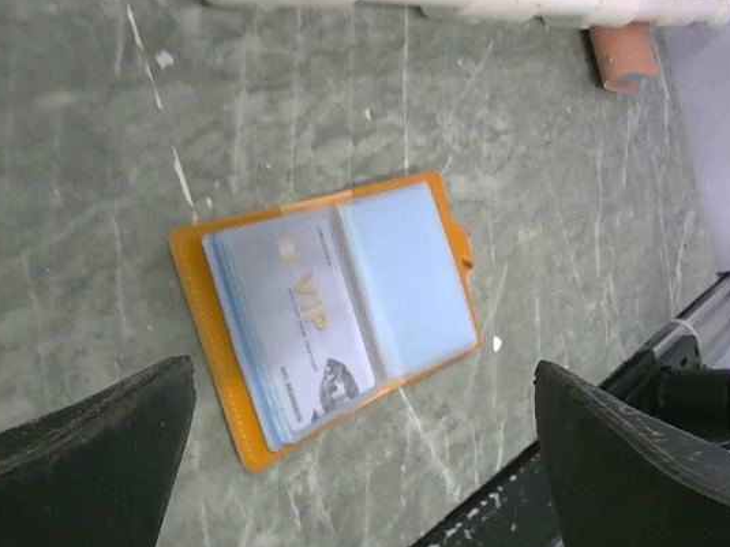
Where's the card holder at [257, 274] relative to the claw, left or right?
left
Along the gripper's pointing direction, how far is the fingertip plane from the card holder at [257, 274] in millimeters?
84 mm
